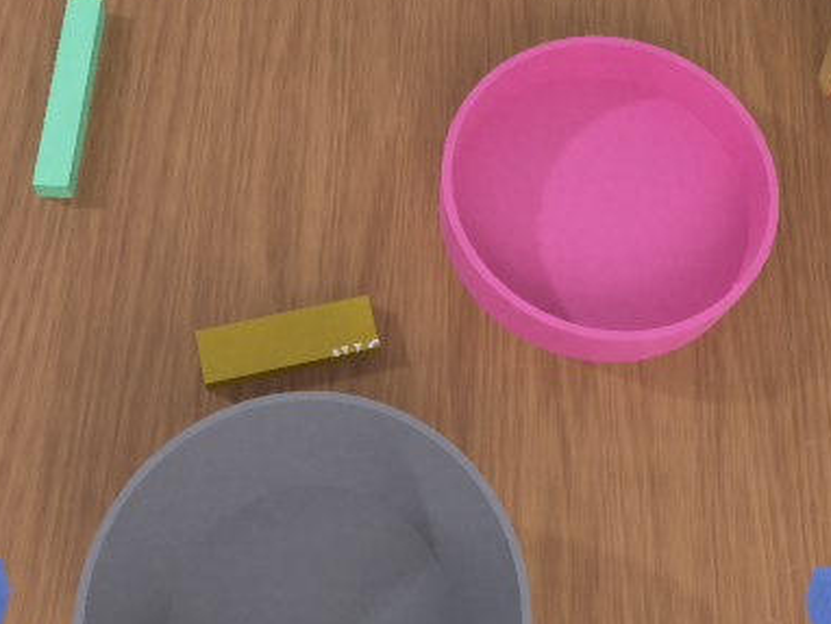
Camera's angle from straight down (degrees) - 20°
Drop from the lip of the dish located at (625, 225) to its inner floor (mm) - 26 millimeters
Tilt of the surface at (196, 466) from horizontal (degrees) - 73°
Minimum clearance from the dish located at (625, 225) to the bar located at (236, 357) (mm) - 38 millimeters
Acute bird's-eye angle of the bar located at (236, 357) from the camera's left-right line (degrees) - 14°
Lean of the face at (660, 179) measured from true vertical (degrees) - 90°
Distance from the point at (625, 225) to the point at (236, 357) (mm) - 169 millimeters
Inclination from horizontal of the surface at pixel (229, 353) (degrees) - 0°
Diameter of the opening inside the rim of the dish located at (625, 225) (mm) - 128 millimeters
